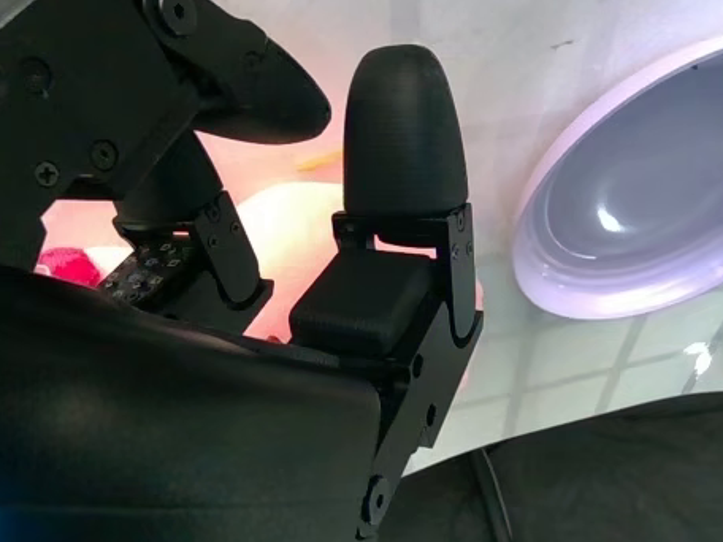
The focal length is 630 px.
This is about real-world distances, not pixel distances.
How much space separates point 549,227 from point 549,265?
0.025 meters

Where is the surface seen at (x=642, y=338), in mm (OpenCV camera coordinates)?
(218, 52, 473)

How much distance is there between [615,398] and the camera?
0.548 m

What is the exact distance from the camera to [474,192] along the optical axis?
1.029 ft

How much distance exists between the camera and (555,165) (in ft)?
0.938

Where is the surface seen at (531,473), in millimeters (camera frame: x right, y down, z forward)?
(241, 284, 878)

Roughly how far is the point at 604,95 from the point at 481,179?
0.070 metres

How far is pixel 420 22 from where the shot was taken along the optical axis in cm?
23.8

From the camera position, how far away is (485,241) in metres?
0.343

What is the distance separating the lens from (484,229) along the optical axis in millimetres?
336

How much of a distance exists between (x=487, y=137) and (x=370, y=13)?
0.088 metres

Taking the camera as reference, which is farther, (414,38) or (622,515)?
(622,515)

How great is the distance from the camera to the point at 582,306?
14.40 inches

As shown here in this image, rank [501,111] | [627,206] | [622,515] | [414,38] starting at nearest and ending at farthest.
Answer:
[414,38]
[501,111]
[627,206]
[622,515]

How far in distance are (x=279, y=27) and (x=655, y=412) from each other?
36.11 inches

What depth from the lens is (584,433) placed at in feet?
3.018

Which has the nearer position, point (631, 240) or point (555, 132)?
point (555, 132)

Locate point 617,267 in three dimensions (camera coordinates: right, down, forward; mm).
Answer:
(156, -2, 374)

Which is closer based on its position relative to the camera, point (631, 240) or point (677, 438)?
point (631, 240)

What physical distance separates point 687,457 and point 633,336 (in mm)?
562

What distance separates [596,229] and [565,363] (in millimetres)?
154

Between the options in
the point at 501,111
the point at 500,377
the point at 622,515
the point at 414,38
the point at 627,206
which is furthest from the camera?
the point at 622,515

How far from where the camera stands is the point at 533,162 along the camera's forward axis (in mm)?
307
